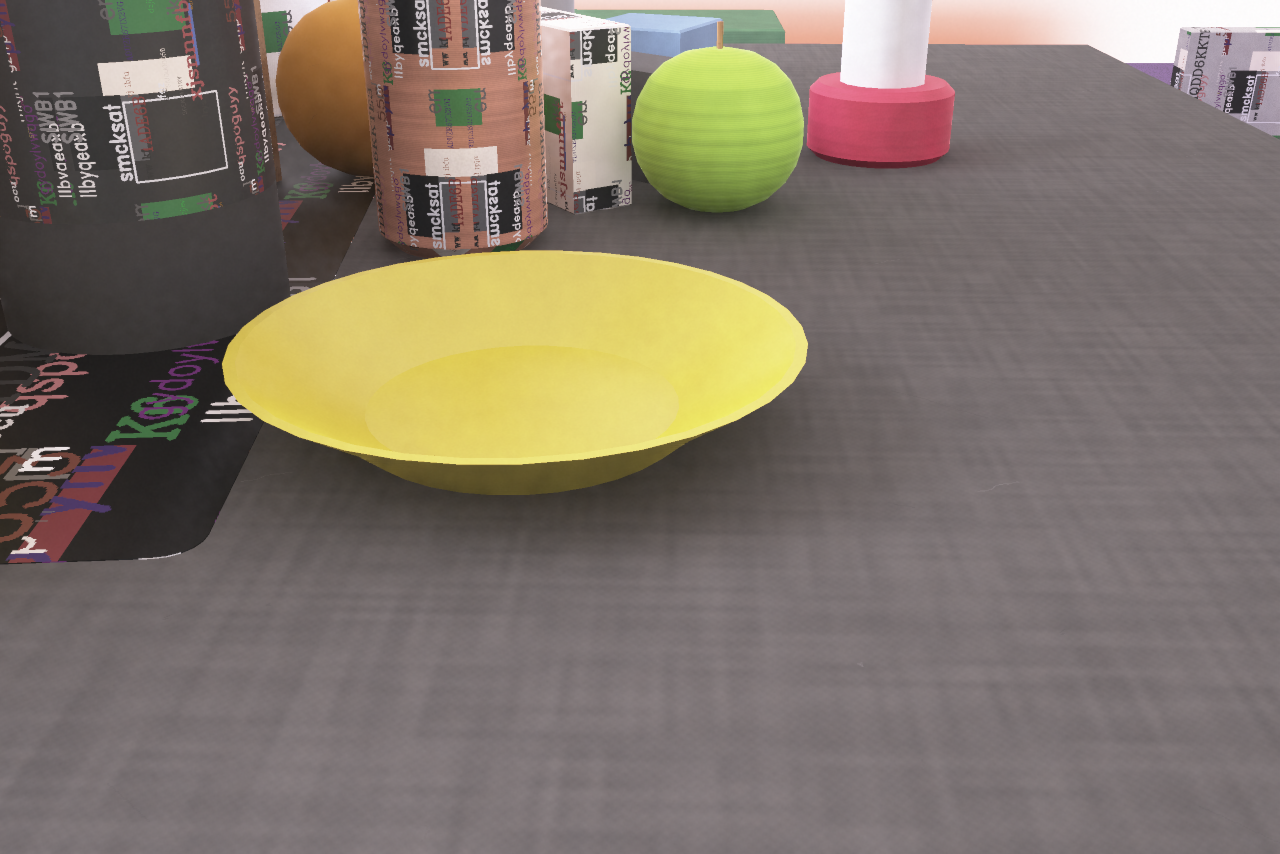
Input: Tell me how far it is between the plate at pixel 515,366 and the point at 931,439.
A) 5 in
B) 2 in
Output: A
Input: distance from the point at 455,248 to the point at 762,418?
A) 4 in
B) 3 in
C) 7 in
Output: C
Input: distance from camera to the point at 762,418?
A) 13 in
B) 22 in
Output: A
